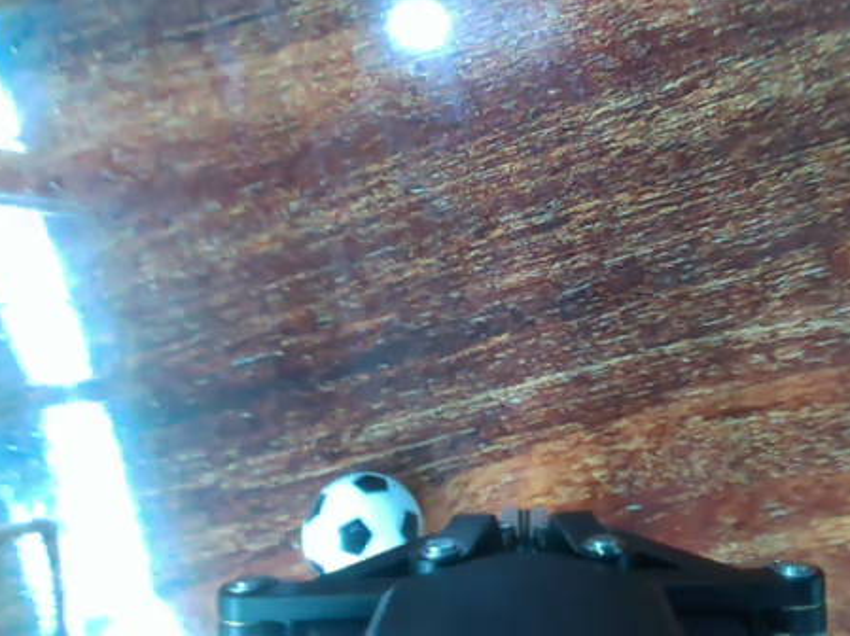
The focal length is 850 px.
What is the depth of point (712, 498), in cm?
27.9
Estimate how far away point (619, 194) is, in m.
0.28
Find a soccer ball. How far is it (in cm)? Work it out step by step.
Location: (366, 515)
Endpoints: (301, 538), (411, 495)
Size in the image = √((411 - 301)² + (538 - 495)²) = 118 px
Real size ≈ 3.5 cm
Distance from the camera = focal length · real size / size in the image = 850 · 3.5 / 118 = 25.2 cm
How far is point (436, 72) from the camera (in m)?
0.29
